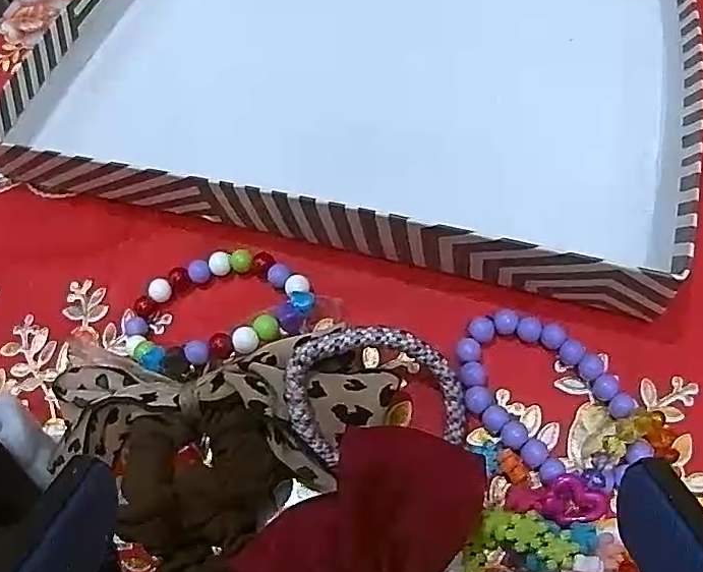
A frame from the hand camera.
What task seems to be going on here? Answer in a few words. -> Probably sorting accessories into a box
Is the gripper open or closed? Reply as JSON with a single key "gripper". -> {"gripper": "open"}
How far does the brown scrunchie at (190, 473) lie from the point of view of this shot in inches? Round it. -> 8in.
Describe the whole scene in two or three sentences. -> An empty box or tray with a pale inside and striped edges sits on a red cloth with a leaf and flower pattern. In front of it are beaded bracelets, a braided-looking ring, a brown scrunchie with leopard-print fabric, a dark red piece of fabric and some small colourful pieces. Two dark gripper fingers reach in from the bottom corners.
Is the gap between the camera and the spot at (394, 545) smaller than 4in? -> No.
